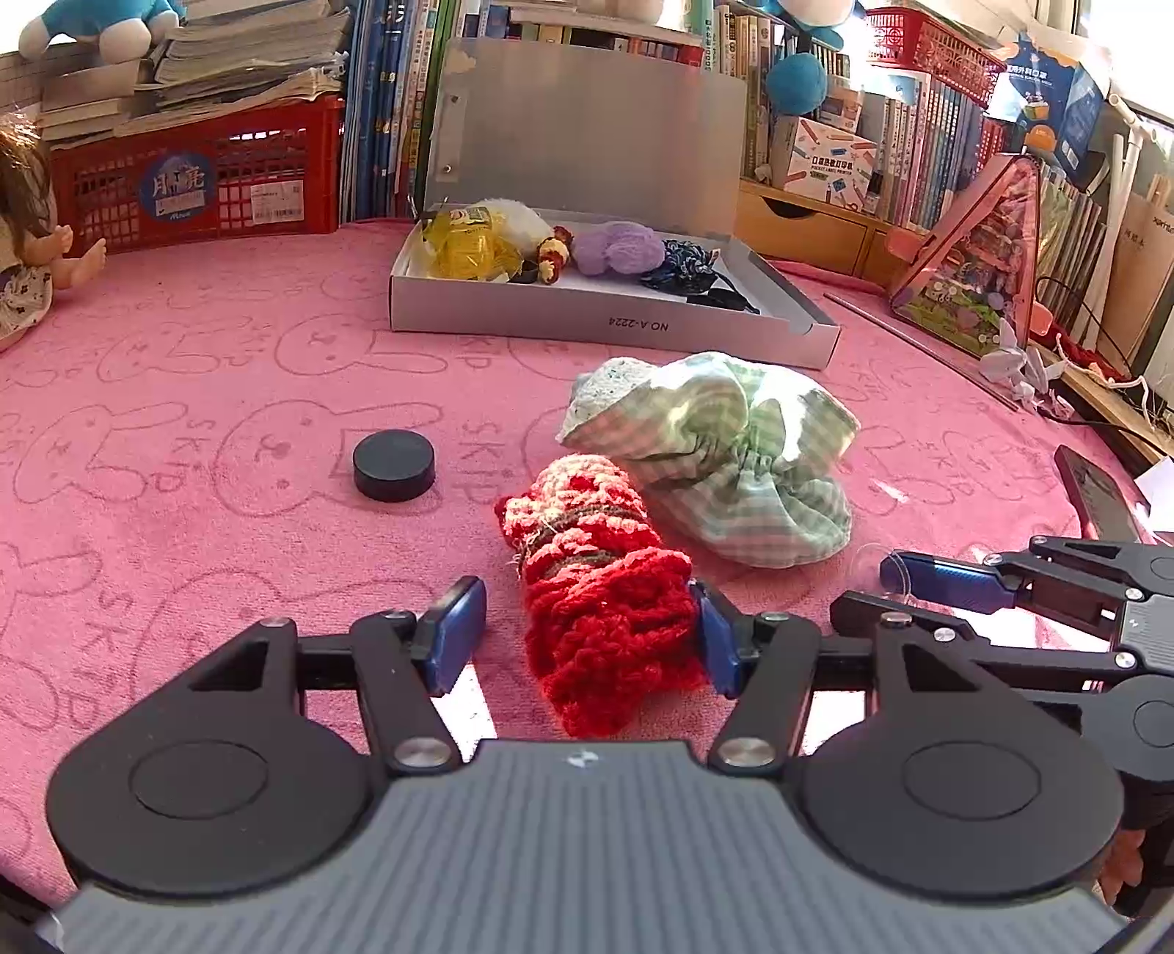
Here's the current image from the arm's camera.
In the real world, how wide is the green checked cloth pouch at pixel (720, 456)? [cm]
7.2 cm.
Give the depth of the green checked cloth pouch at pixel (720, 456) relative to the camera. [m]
0.201 m.
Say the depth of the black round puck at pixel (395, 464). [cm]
20.4 cm.
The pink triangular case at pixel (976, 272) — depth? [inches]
18.7 in.
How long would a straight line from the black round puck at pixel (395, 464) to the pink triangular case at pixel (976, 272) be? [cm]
61.8 cm.
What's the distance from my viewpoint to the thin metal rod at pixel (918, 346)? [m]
0.473 m.
